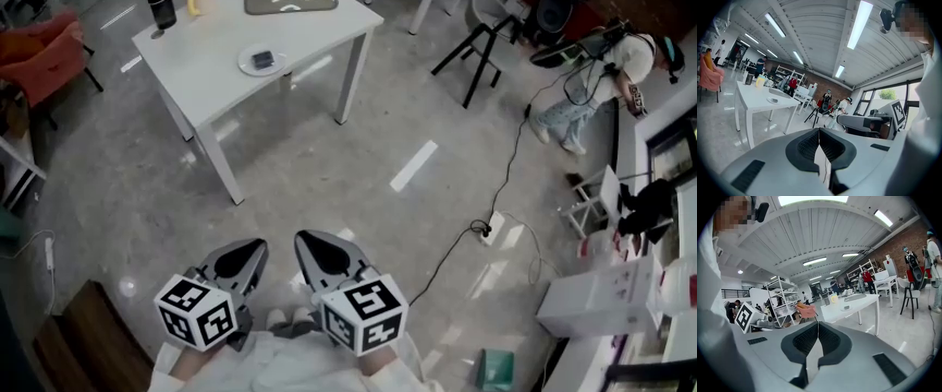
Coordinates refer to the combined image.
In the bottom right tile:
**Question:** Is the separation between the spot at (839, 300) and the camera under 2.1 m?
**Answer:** yes

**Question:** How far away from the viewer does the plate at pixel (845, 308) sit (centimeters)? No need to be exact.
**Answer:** 60 cm

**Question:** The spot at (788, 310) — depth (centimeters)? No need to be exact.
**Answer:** 170 cm

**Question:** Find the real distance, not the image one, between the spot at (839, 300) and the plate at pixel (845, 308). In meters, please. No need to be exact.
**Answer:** 0.48 m

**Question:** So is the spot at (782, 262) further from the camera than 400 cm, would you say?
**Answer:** no

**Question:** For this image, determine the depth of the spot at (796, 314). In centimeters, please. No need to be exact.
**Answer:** 215 cm

